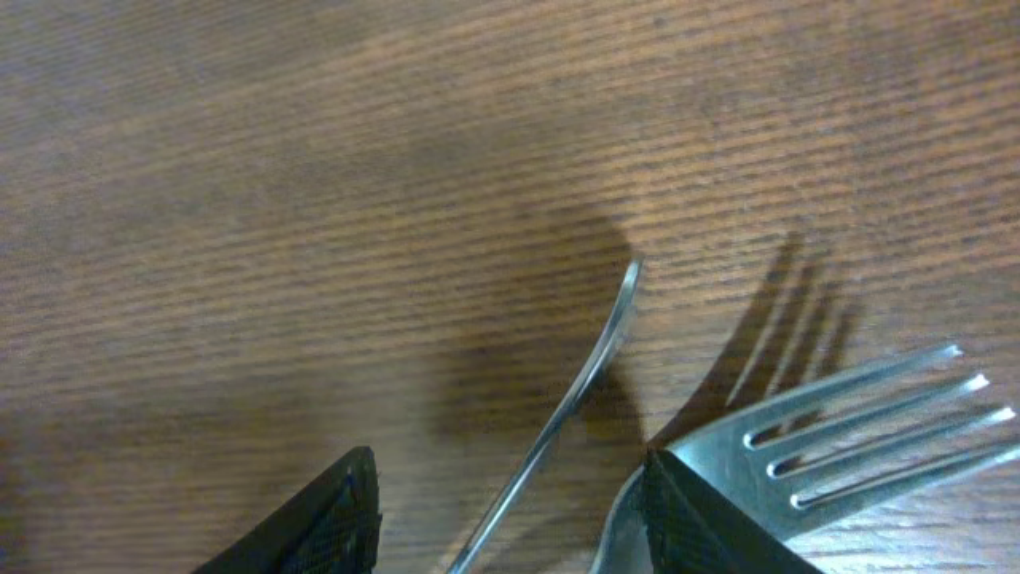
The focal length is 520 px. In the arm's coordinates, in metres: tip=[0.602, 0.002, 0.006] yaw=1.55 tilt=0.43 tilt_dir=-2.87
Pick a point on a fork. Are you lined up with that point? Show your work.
Fork: pixel (753, 469)
Going straight down, the gripper lands at: (511, 456)
Gap right in the image: about 0.047 m
Gap up in the image: about 0.000 m
Image right, in the arm's axes = (cos(yaw), sin(yaw)) = (cos(1.55), sin(1.55)) = (0.021, 1.000)
Image up, in the arm's axes = (-sin(yaw), cos(yaw)) = (-1.000, 0.021)
Move = gap right * image right + gap up * image up = 0.047 * (0.021, 1.000) + 0.000 * (-1.000, 0.021) = (0.001, 0.047) m
Target = tip + move = (0.602, 0.002) + (0.001, 0.047) = (0.603, 0.049) m
Length of the move = sqrt(0.001^2 + 0.047^2) = 0.047 m
Lined up (within 0.02 m)? 0.047 >= 0.02, so no
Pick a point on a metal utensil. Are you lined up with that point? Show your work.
Metal utensil: pixel (614, 329)
Going straight down, the gripper lands at: (511, 456)
Gap right in the image: about 0.020 m
Gap up in the image: about 0.026 m
Image right, in the arm's axes = (cos(yaw), sin(yaw)) = (cos(1.55), sin(1.55)) = (0.021, 1.000)
Image up, in the arm's axes = (-sin(yaw), cos(yaw)) = (-1.000, 0.021)
Move = gap right * image right + gap up * image up = 0.020 * (0.021, 1.000) + 0.026 * (-1.000, 0.021) = (-0.026, 0.021) m
Target = tip + move = (0.602, 0.002) + (-0.026, 0.021) = (0.576, 0.023) m
Length of the move = sqrt((-0.026)^2 + 0.021^2) = 0.033 m
Lined up (within 0.02 m)? 0.033 >= 0.02, so no
